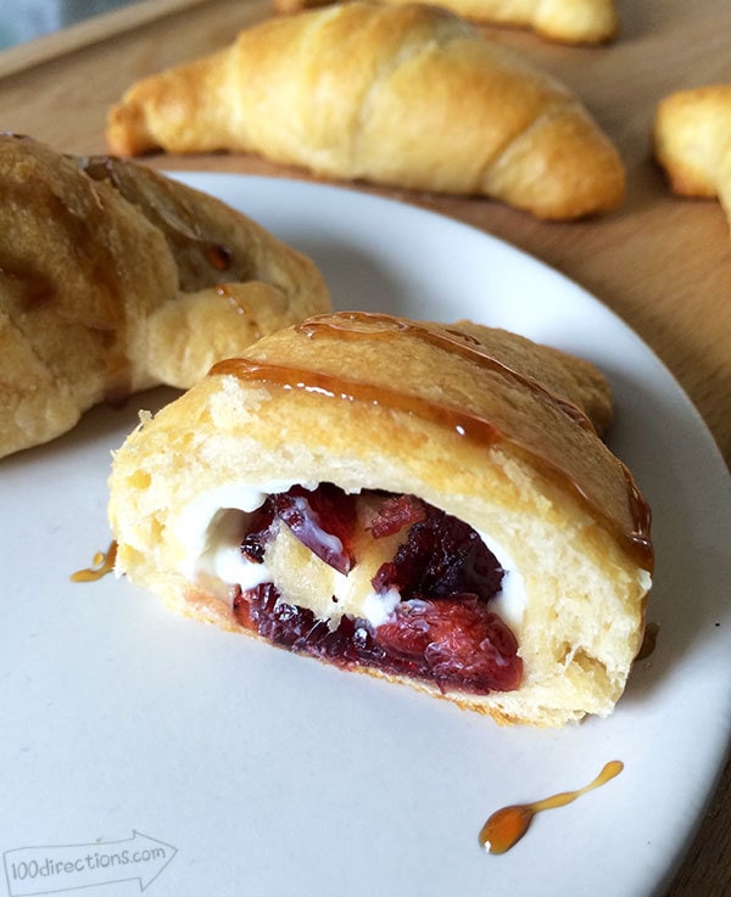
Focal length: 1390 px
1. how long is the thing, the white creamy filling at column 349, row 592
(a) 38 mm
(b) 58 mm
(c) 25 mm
a
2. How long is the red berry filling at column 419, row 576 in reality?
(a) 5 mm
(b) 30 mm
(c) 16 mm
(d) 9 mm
b
